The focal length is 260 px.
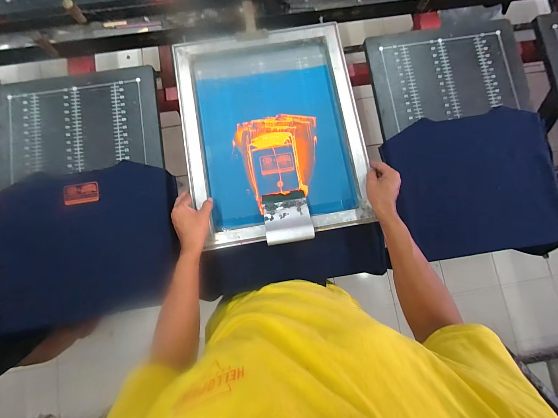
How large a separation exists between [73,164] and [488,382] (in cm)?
84.1

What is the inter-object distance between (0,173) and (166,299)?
1.873 ft

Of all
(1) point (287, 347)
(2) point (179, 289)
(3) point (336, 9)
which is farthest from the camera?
(3) point (336, 9)

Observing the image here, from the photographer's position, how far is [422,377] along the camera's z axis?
9.84 inches

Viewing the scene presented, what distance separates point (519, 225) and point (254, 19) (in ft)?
2.84

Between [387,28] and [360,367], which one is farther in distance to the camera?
[387,28]

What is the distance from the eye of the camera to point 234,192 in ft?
2.00

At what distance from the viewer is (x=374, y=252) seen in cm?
61.9

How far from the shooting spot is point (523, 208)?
0.65m

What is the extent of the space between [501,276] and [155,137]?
5.671 ft

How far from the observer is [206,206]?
560 mm

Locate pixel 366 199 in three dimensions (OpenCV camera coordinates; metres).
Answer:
(0.196, -0.022, 0.576)

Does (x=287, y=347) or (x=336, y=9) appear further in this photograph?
(x=336, y=9)

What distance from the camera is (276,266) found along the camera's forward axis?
569 millimetres

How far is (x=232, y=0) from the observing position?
657mm

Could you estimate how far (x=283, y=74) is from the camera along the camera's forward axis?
66.5cm

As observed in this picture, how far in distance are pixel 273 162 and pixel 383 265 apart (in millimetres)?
364

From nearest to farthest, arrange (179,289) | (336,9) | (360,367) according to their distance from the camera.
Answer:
(360,367) < (179,289) < (336,9)

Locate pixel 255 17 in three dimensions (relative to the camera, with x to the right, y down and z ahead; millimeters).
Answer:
(-57, -468, 626)

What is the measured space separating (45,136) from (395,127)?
0.86 m

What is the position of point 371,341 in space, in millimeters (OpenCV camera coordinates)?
(105, 150, 288)

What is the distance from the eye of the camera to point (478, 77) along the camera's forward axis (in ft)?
2.14

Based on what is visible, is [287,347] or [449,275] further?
[449,275]
